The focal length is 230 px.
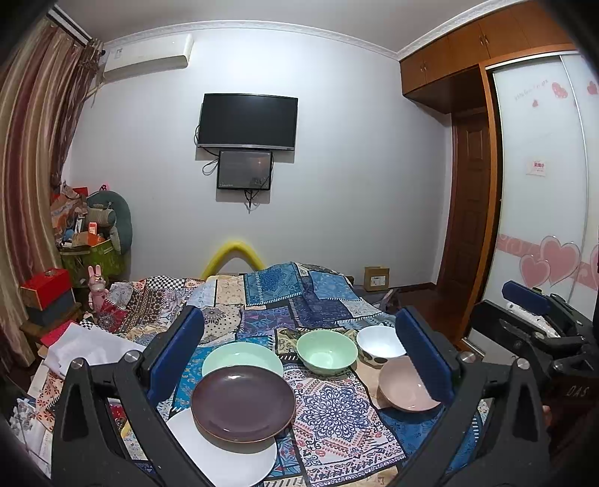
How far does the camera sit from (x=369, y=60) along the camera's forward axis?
1.63 metres

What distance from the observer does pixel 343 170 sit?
1804 millimetres

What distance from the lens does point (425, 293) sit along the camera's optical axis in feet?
7.33

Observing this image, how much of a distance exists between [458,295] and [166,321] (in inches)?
95.61

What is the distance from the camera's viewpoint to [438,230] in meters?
2.20

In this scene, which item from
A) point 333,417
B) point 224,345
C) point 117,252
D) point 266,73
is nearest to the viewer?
point 333,417

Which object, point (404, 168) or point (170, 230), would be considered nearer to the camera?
point (170, 230)

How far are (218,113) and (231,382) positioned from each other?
1665 millimetres

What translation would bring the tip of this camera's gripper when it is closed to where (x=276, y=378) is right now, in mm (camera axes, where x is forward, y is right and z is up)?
(271, -48, -237)

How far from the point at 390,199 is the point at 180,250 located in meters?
1.85

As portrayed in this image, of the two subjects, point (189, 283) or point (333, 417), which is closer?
point (333, 417)

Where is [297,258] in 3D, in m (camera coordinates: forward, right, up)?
(1.873, -0.028, -0.129)

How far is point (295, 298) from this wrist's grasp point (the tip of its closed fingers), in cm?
81.4

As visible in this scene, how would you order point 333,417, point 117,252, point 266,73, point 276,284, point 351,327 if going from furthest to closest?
point 266,73 → point 117,252 → point 276,284 → point 351,327 → point 333,417

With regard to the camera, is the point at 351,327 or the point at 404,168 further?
the point at 404,168

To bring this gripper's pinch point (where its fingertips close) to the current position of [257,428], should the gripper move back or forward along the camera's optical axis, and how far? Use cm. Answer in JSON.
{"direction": "forward", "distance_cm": 15.4}

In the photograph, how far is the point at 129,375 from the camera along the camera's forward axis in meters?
0.05

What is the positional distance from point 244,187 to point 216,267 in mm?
657

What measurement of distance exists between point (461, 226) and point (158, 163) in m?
2.79

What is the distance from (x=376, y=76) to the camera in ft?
5.52

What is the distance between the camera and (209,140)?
144.7cm

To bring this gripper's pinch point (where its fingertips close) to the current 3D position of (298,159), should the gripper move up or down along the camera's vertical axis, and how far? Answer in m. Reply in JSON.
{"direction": "up", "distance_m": 0.673}

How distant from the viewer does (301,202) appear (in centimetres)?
177.9

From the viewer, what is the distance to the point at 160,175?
1473 millimetres

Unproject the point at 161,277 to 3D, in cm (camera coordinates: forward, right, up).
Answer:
(105.6, -73.9, -18.4)

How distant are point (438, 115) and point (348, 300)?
233.7cm

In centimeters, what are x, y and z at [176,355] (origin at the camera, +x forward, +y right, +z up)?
(8.0, -5.4, -4.9)
